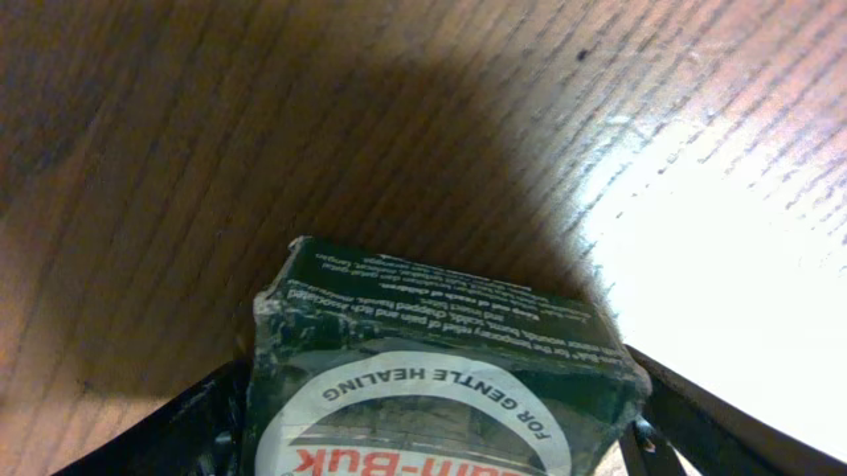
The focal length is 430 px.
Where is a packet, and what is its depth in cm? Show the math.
Position in the image: (440, 372)
Edges: (255, 353), (648, 386)
Size in pixels = sqrt((648 - 255)^2 + (386 - 353)^2) = 394 px
Physical size: about 6.6 cm
Distance = focal length * physical size / size in pixels = 430 * 6.6 / 394 = 7.2 cm
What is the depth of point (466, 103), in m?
0.08
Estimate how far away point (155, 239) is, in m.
0.09
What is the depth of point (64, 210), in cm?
8.3
